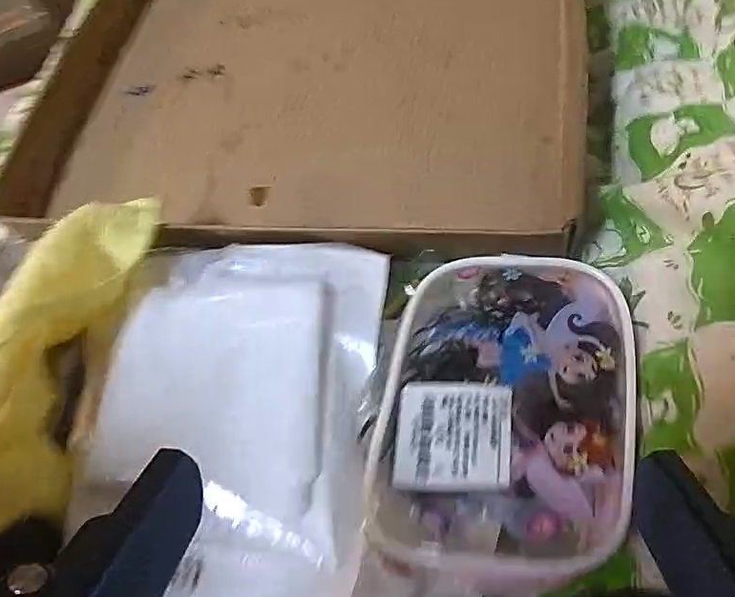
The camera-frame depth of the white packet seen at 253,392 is 18 centimetres.
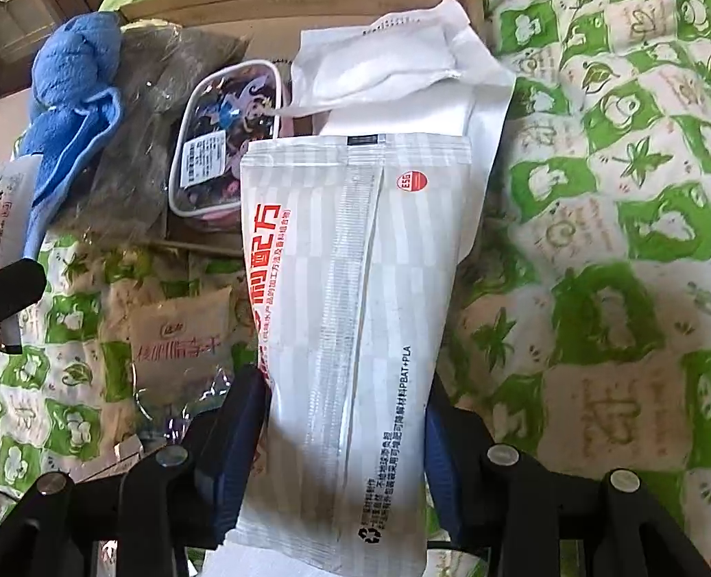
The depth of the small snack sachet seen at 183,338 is 20 centimetres.
